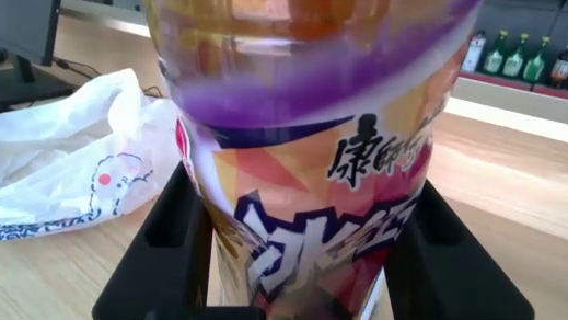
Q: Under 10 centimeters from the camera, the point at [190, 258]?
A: yes
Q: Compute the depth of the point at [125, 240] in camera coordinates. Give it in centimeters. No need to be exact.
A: About 39 centimeters from the camera.
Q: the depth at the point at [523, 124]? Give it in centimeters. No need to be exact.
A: The depth is 41 centimeters.
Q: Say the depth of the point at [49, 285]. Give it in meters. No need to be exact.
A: That's 0.33 meters.
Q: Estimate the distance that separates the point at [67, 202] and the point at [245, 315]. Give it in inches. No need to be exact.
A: It comes to 15 inches.
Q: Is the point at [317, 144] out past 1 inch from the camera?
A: yes
